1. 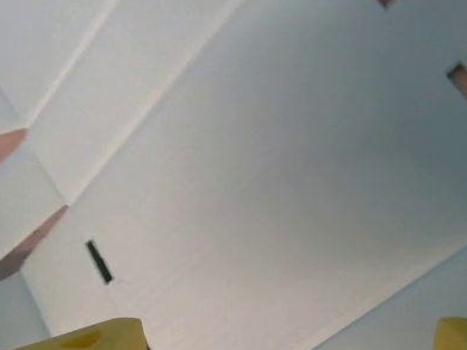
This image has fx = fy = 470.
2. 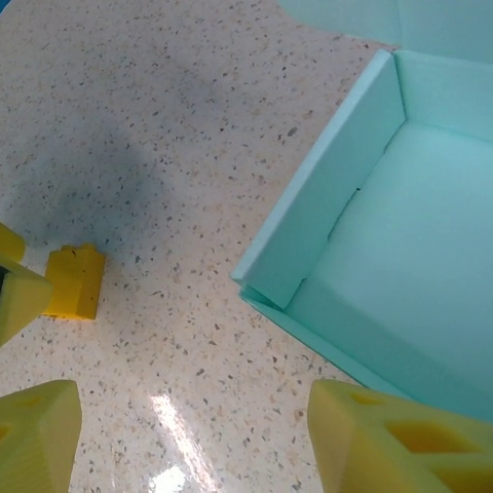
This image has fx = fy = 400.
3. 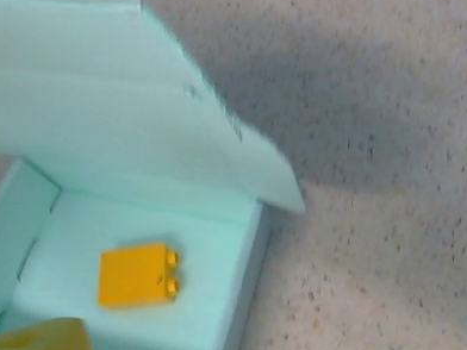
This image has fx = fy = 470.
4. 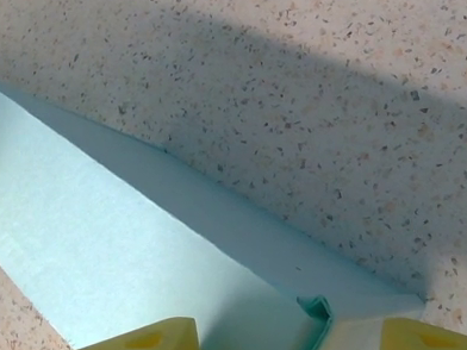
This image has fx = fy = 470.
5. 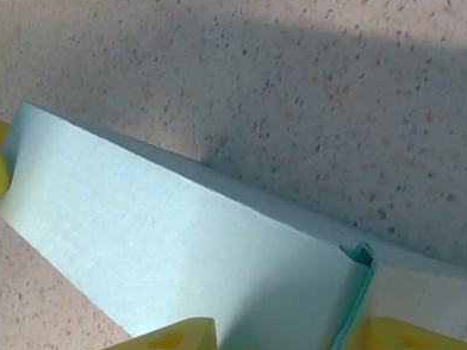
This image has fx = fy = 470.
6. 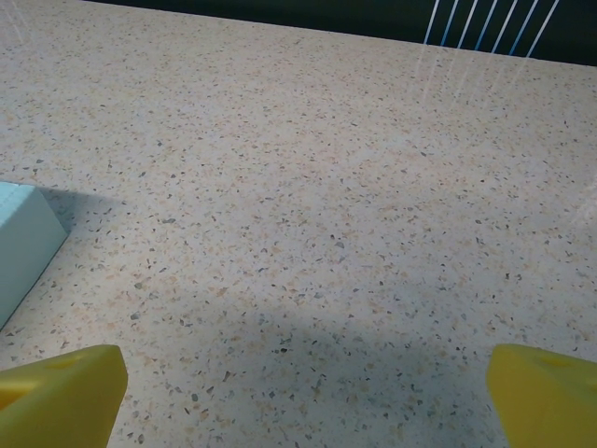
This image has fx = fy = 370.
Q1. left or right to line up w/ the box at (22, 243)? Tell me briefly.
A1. Hmm, left.

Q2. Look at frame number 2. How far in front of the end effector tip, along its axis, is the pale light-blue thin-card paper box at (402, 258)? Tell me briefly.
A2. 71 millimetres forward.

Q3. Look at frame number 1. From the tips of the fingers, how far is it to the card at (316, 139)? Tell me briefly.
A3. The card at (316, 139) is 68 millimetres away.

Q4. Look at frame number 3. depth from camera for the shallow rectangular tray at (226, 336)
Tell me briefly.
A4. It's roughly 213 millimetres from the lens.

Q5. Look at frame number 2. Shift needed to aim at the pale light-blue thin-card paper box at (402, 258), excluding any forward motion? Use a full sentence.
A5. Move 82 millimetres right and 0 millimetres up to align with the pale light-blue thin-card paper box at (402, 258).

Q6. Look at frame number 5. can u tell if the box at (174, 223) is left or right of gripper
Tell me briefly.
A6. For the box at (174, 223), it's left.

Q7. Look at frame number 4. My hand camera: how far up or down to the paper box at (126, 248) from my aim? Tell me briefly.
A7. You need 6 millimetres up.

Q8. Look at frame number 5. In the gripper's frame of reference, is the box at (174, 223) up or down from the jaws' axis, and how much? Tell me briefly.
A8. Estimate: 10 millimetres up.

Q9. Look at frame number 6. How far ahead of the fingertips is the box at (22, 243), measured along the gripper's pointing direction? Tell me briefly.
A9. 83 millimetres along the approach axis.

